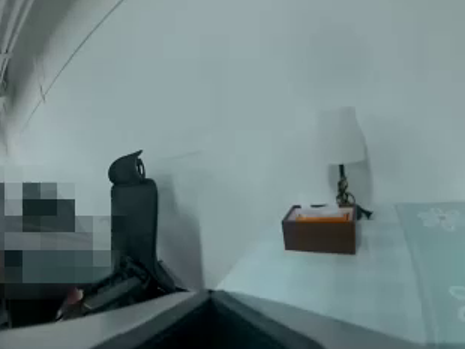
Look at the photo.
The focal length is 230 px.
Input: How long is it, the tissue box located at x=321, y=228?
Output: ~19.5cm.
